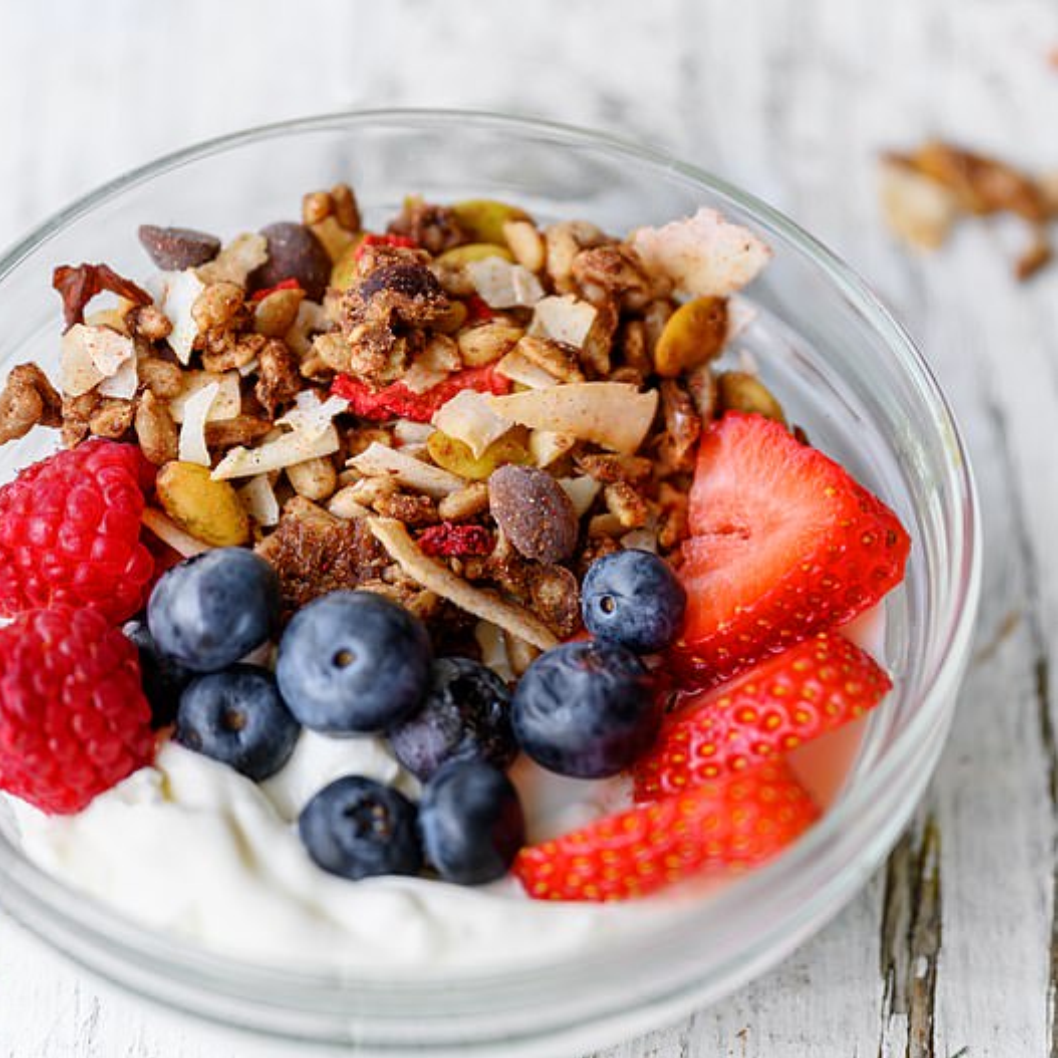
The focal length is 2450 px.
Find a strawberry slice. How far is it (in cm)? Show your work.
Position in the image: (671, 838)
Opposite edges: (522, 882), (812, 802)
Apparent span = √((812 − 522)² + (882 − 802)²) = 301 px
Physical span ≈ 3.0 cm
Distance from the camera = focal length × physical span / apparent span = 2450 × 3.0 / 301 = 24.4 cm
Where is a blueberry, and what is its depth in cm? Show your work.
Position in the image: (354, 663)
Opposite edges: (276, 673), (428, 655)
Apparent span = √((428 − 276)² + (673 − 655)²) = 153 px
Physical span ≈ 1.6 cm
Distance from the camera = focal length × physical span / apparent span = 2450 × 1.6 / 153 = 25.6 cm
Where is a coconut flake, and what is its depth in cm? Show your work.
Position in the image: (458, 587)
Opposite edges: (368, 524), (553, 647)
Apparent span = √((553 − 368)² + (647 − 524)²) = 222 px
Physical span ≈ 2.4 cm
Distance from the camera = focal length × physical span / apparent span = 2450 × 2.4 / 222 = 26.5 cm
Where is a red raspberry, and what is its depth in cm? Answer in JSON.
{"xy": [51, 707], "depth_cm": 24.8}
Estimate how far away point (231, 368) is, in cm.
28.5
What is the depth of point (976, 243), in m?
0.363
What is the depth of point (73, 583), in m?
0.266
